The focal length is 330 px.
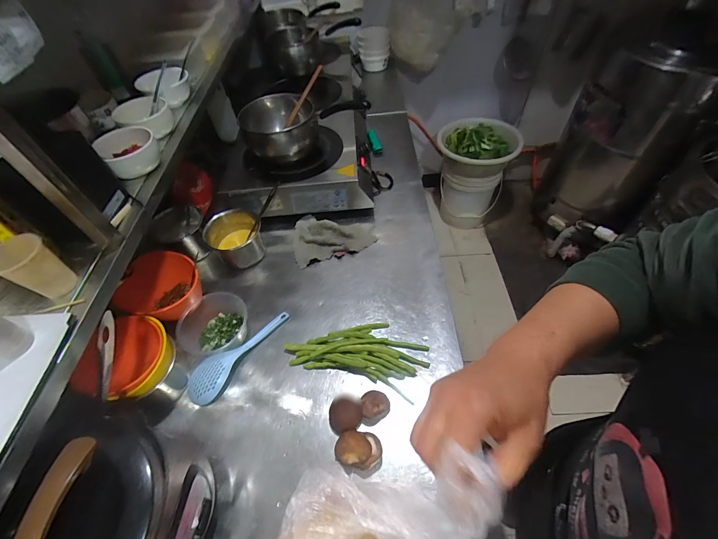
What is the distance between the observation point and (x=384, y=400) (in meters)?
0.600

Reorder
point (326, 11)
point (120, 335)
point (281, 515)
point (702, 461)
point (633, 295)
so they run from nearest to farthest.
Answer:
point (702, 461), point (633, 295), point (281, 515), point (120, 335), point (326, 11)

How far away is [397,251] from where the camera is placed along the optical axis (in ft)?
2.756

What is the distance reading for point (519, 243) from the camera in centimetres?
176.2

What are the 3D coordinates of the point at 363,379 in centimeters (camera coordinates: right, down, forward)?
(0.8, 21.6, 64.0)

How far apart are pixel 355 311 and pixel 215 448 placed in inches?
14.58

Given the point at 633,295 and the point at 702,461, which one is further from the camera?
the point at 633,295

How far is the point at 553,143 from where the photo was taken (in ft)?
6.249

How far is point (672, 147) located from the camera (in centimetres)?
117.2

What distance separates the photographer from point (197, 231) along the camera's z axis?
2.738 feet

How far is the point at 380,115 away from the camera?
4.004ft

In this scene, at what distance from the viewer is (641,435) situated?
24.2 centimetres

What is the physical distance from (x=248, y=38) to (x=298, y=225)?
37.66 inches

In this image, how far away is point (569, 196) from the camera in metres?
1.548

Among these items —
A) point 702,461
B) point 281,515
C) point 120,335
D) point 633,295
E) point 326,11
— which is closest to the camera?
point 702,461

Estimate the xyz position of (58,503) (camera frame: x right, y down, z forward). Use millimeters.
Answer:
(-334, 260, 362)

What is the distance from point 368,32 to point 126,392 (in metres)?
1.480

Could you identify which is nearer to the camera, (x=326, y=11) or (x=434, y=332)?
(x=434, y=332)

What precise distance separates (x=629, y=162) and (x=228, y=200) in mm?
1612

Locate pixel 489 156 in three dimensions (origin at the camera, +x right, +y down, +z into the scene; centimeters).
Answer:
(65.2, -56.5, 162.0)

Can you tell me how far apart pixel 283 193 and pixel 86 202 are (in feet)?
1.425

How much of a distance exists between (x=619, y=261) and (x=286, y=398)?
0.569m

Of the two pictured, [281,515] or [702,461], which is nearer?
[702,461]
